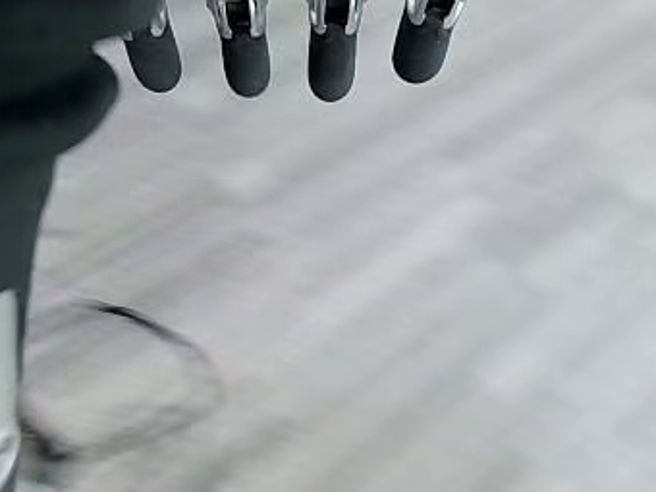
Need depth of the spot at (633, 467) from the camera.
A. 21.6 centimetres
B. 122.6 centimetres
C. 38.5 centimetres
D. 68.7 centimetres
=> D.
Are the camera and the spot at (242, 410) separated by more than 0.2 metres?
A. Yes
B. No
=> A.
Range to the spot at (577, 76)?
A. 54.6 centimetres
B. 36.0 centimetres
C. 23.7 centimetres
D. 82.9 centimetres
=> D.
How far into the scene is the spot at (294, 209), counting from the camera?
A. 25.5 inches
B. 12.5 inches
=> A.
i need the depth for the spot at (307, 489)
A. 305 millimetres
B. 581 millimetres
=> B.
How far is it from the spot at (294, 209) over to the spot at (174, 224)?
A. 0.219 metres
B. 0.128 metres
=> B.
